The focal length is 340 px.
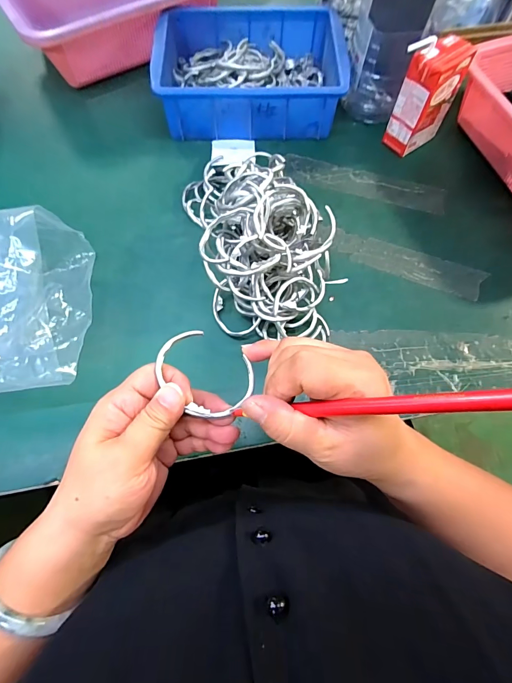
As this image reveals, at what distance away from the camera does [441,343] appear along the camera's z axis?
36.9 centimetres

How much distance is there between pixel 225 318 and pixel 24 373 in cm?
19.1

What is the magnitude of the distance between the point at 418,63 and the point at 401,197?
13.7 centimetres

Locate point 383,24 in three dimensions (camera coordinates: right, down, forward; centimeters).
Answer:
(15.8, -39.3, 42.2)

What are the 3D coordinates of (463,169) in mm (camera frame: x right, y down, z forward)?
(280, -231, 458)

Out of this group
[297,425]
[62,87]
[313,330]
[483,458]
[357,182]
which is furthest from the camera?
[483,458]

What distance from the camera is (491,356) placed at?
1.192ft

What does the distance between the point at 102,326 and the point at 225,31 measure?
0.46 meters

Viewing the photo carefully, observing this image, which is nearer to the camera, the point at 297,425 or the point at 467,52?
the point at 297,425

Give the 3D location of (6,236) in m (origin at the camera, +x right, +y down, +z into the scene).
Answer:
(-0.204, -0.087, 0.280)

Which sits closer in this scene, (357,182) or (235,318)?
(235,318)

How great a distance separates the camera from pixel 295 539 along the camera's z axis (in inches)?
7.91

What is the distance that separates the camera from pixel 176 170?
0.45 meters

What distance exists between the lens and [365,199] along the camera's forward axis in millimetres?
436

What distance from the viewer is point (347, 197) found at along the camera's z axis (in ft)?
1.44

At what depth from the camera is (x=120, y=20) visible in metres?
0.45

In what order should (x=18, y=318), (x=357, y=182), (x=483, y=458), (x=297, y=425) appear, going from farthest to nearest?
(x=483, y=458) > (x=357, y=182) > (x=18, y=318) > (x=297, y=425)

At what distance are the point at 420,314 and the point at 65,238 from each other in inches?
15.68

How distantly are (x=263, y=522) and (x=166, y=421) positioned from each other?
0.300ft

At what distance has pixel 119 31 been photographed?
0.46 m

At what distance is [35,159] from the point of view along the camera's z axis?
0.46 metres

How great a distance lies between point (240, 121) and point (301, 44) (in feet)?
0.57
